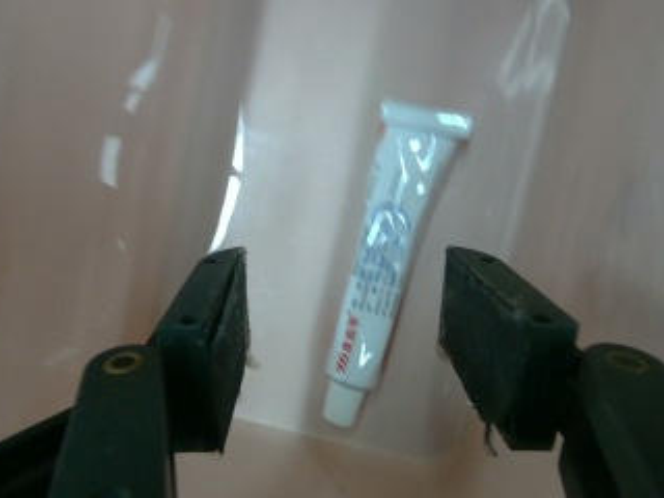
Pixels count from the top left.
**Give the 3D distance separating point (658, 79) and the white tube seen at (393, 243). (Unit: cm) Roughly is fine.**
12 cm

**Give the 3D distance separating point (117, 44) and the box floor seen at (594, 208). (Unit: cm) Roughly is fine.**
21 cm

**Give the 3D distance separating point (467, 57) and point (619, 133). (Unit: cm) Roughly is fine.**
7 cm

